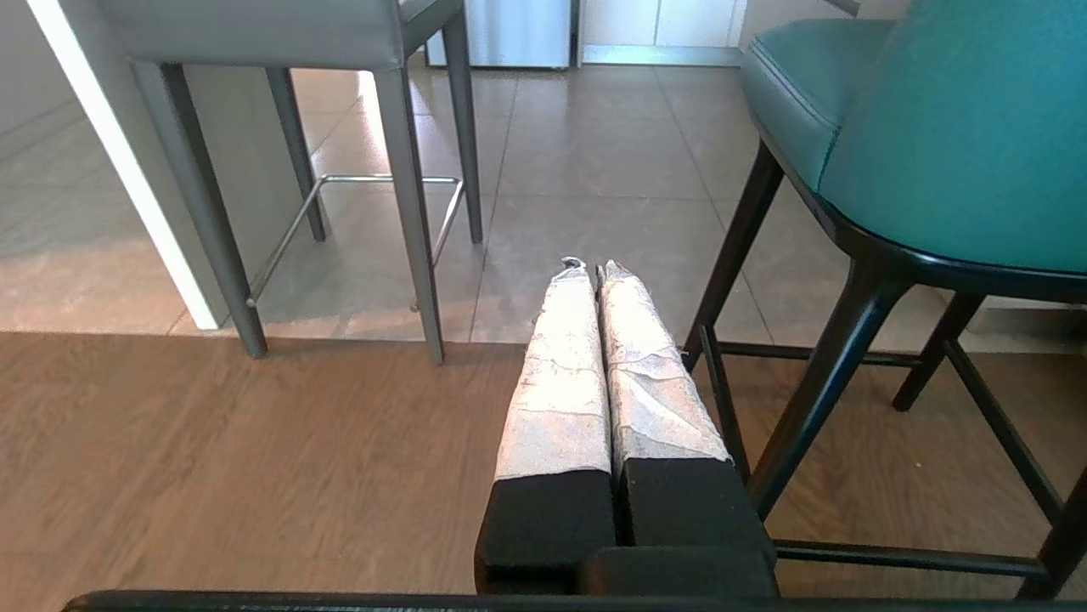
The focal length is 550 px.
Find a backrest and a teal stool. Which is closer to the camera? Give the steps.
Backrest: pixel (235, 32), depth ≈ 68.5 cm
Teal stool: pixel (919, 113), depth ≈ 32.3 cm
Compare the depths: 32.3 < 68.5
Answer: teal stool
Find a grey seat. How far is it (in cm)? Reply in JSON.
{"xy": [277, 35], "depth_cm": 68.6}
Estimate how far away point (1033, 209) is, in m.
0.322
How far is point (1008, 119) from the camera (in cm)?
29.4
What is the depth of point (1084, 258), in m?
0.337
